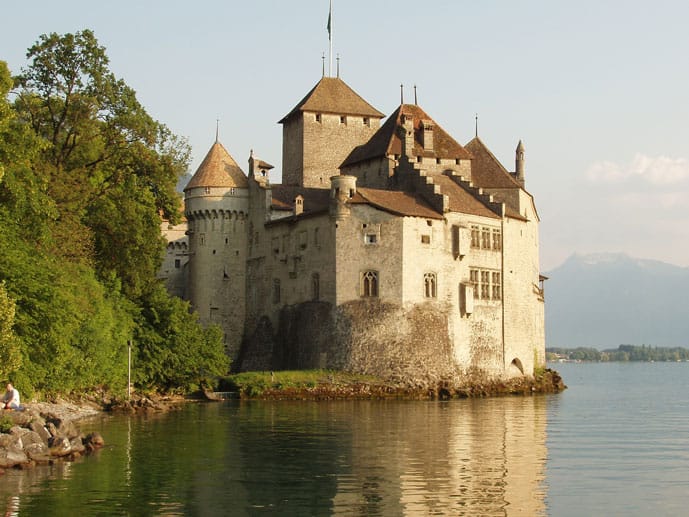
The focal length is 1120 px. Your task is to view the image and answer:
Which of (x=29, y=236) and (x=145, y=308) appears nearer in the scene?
(x=29, y=236)

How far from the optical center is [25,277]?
1825 inches

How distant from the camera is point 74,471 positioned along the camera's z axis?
111 ft

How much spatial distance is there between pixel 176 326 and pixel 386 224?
1562 centimetres

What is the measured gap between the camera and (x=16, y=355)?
137 feet

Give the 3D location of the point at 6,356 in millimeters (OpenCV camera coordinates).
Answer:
(-12547, 3638, 41531)

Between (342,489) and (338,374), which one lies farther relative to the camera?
(338,374)

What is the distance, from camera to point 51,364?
48.6m

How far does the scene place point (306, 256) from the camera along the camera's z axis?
75.6m

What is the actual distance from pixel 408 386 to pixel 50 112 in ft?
90.0

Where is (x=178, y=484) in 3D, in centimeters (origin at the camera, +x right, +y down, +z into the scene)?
(-469, 638, 3158)

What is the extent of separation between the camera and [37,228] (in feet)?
160

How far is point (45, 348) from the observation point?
155 feet

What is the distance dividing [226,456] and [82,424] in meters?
12.9

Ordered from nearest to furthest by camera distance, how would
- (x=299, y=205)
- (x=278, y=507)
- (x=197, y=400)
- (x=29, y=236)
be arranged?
(x=278, y=507), (x=29, y=236), (x=197, y=400), (x=299, y=205)

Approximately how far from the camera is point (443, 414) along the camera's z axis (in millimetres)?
56719

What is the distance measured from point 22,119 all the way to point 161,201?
9857 mm

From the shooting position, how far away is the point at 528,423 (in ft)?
171

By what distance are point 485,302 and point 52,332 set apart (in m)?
36.4

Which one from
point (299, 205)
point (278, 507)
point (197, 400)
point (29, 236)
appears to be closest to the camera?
point (278, 507)

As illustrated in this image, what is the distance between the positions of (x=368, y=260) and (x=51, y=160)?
21489 millimetres

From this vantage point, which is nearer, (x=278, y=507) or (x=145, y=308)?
(x=278, y=507)

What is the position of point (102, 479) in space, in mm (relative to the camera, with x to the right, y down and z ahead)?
(-6976, 6370, 32250)
